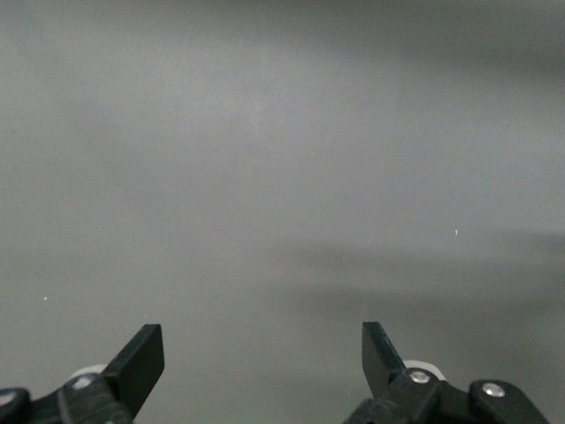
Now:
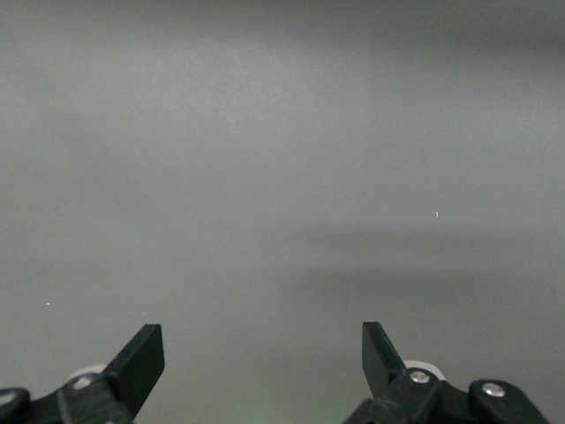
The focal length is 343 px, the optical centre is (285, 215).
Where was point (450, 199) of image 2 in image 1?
[471, 217]
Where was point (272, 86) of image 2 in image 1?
[298, 90]
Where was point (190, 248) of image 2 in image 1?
[199, 250]
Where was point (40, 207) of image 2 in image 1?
[46, 196]
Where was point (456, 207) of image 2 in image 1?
[476, 226]
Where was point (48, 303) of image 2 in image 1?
[44, 298]
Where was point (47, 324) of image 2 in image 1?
[41, 320]
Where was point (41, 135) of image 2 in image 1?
[55, 122]
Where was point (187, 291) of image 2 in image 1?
[193, 294]
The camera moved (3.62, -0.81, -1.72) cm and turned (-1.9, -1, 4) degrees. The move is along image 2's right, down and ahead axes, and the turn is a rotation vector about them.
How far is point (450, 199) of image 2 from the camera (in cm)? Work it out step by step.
Match in image 1: (471, 217)
Lens distortion: small
Corrected for the turn = (471, 217) rotated by (1.9, 1, -4) degrees = (478, 192)
Shift in x = 478 - 450 = 28 px
Pixels from centre = 478 - 285 = 193 px
Depth = (focal length * move right - pixels from centre * move ahead) / shift = (343 * 3.62 - 193 * (-1.72)) / 28 = (1241.66 - (-331.96)) / 28 = 1573.62 / 28 = 56.2 cm
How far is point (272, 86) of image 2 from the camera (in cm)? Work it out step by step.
Match in image 1: (298, 90)
Lens distortion: small
Corrected for the turn = (298, 90) rotated by (1.9, 1, -4) degrees = (295, 76)
Shift in x = 295 - 272 = 23 px
Pixels from centre = 295 - 285 = 10 px
Depth = (focal length * move right - pixels from centre * move ahead) / shift = (343 * 3.62 - 10 * (-1.72)) / 23 = (1241.66 - (-17.2)) / 23 = 1258.86 / 23 = 54.7 cm
